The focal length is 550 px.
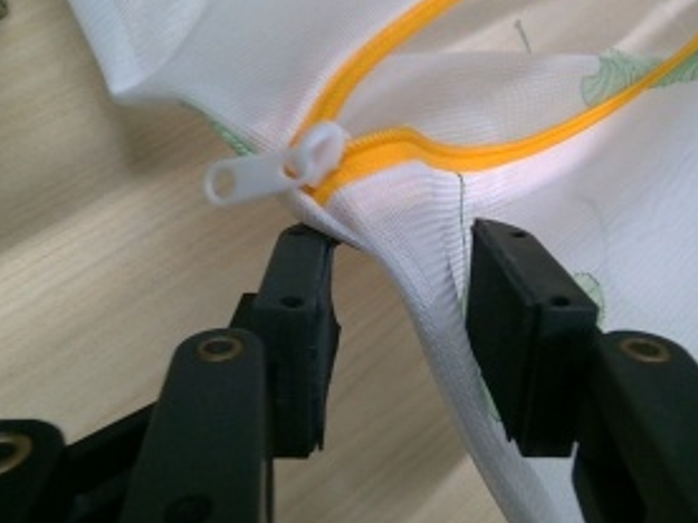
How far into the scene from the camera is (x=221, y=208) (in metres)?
0.151

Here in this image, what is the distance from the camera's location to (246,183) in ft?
0.347

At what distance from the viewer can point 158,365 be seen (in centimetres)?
13.7

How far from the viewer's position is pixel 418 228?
114mm

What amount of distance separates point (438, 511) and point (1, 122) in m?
0.152

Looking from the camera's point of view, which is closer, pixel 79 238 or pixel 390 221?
pixel 390 221

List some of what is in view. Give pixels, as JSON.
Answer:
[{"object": "orange zipper", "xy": [489, 152]}]

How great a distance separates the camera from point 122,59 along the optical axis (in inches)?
4.94

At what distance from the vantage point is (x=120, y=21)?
12.6 cm

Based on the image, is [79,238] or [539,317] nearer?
[539,317]

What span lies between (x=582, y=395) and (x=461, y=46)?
0.126 metres

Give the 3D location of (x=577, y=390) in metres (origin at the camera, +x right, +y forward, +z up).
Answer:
(0.033, 0.079, -0.019)

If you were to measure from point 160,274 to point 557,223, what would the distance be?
10.3 cm

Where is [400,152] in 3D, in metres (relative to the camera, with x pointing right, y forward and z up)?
(0.012, 0.125, 0.025)

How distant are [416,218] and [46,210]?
93 mm

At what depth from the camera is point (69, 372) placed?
0.131 metres

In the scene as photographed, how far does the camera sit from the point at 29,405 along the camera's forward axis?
0.418 feet

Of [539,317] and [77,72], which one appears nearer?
[539,317]
